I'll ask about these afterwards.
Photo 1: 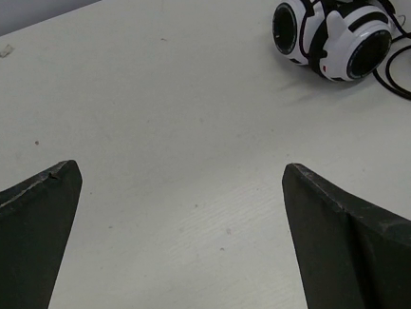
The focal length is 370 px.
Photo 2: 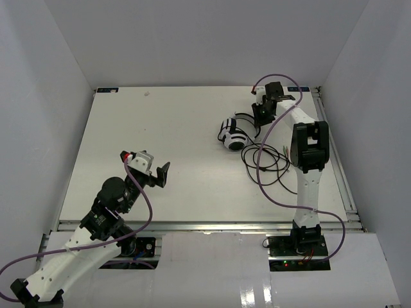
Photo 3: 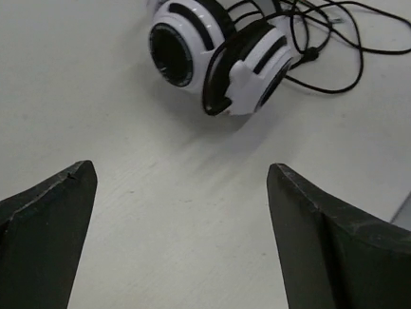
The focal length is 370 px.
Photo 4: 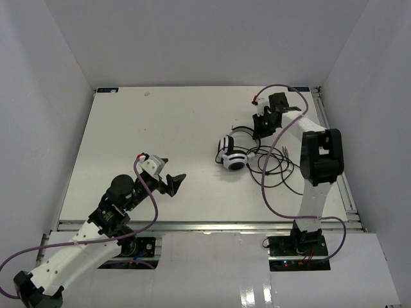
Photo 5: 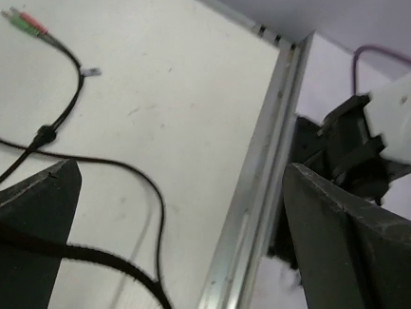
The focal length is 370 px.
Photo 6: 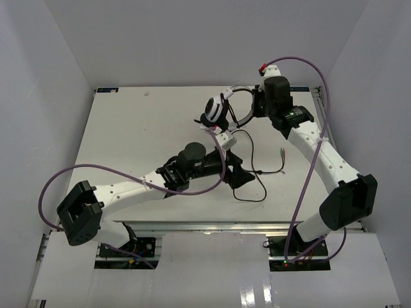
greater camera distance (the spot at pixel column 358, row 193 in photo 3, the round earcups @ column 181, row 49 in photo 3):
The spot at pixel column 358, row 193 in photo 3.
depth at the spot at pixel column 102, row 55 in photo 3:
45.6 centimetres.
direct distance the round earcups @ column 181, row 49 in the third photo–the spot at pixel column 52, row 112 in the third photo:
17.2 centimetres.
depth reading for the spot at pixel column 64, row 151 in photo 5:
36.3 centimetres.
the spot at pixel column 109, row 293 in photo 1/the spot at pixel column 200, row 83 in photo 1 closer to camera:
The spot at pixel column 109, row 293 in photo 1.
